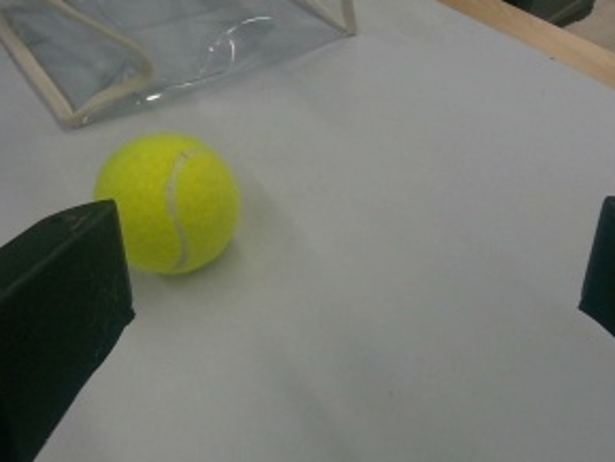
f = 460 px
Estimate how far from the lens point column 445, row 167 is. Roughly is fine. Maybe 0.29 metres.
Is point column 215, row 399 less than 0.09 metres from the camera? No
